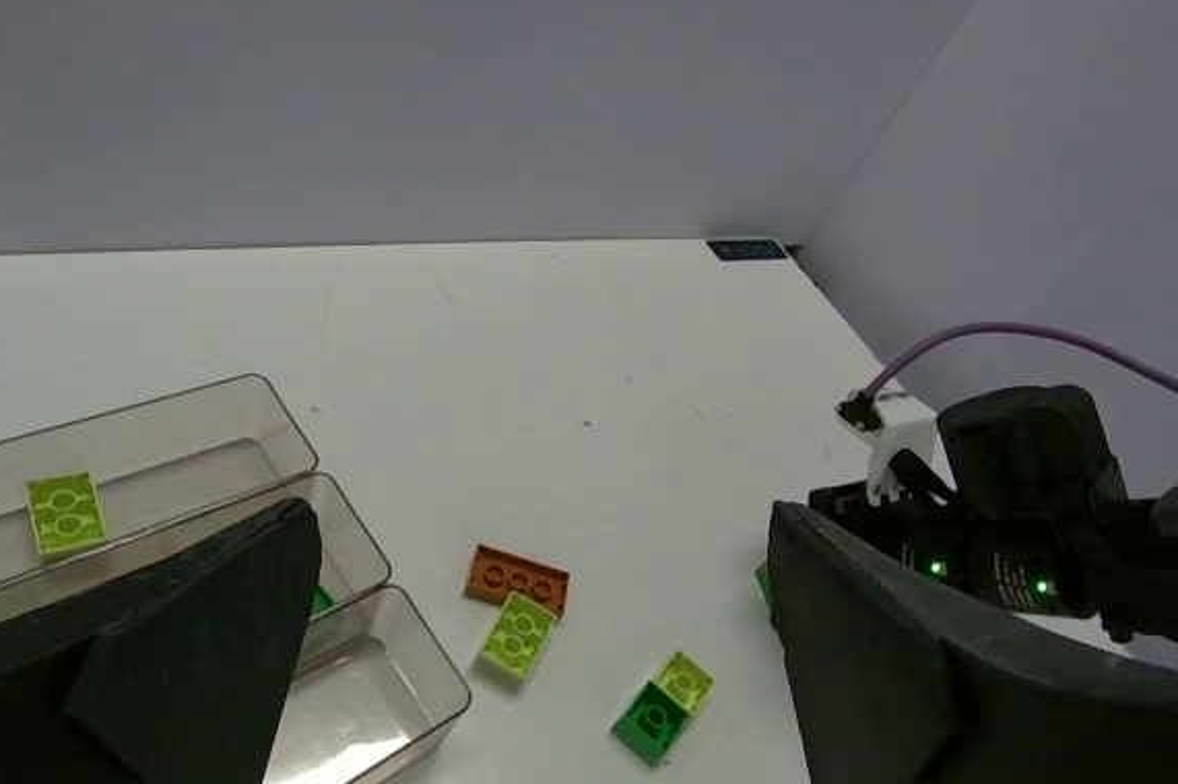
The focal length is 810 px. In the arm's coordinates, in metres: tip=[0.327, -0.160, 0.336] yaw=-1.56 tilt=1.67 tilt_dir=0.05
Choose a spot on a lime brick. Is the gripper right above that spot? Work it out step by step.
Lime brick: pixel (67, 514)
Where the gripper would land: below the picture
Gap right in the picture ≈ -0.171 m
Gap up in the picture ≈ 0.175 m
Picture right, in the arm's axes = (cos(yaw), sin(yaw)) = (cos(-1.56), sin(-1.56)) = (0.011, -1.000)
Picture up, in the arm's axes = (-sin(yaw), cos(yaw)) = (1.000, 0.011)
Move = gap right · picture right + gap up · picture up = -0.171 · (0.011, -1.000) + 0.175 · (1.000, 0.011) = (0.173, 0.173) m
Goal = tip + move = (0.327, -0.160) + (0.173, 0.173) = (0.500, 0.013) m
Distance to move = √(0.173² + 0.173²) = 0.245 m
Lined up (within 0.02 m)? 0.245 ≥ 0.02, so no
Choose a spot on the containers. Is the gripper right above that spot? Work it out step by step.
Containers: pixel (174, 407)
Where the gripper would land: below the picture
Gap right in the picture ≈ -0.137 m
Gap up in the picture ≈ 0.236 m
Picture right, in the arm's axes = (cos(yaw), sin(yaw)) = (cos(-1.56), sin(-1.56)) = (0.011, -1.000)
Picture up, in the arm's axes = (-sin(yaw), cos(yaw)) = (1.000, 0.011)
Move = gap right · picture right + gap up · picture up = -0.137 · (0.011, -1.000) + 0.236 · (1.000, 0.011) = (0.234, 0.140) m
Goal = tip + move = (0.327, -0.160) + (0.234, 0.140) = (0.561, -0.020) m
Distance to move = √(0.234² + 0.140²) = 0.273 m
Lined up (within 0.02 m)? 0.273 ≥ 0.02, so no
